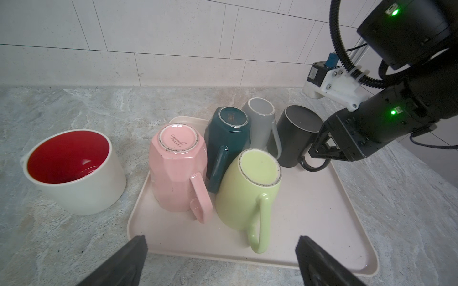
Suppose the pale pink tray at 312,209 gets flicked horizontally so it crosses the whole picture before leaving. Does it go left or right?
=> left
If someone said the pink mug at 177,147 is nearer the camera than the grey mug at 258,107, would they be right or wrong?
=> right
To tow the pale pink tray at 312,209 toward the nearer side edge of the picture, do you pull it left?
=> no
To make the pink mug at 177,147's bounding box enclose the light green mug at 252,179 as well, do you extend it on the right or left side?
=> right
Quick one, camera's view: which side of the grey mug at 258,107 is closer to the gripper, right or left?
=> left
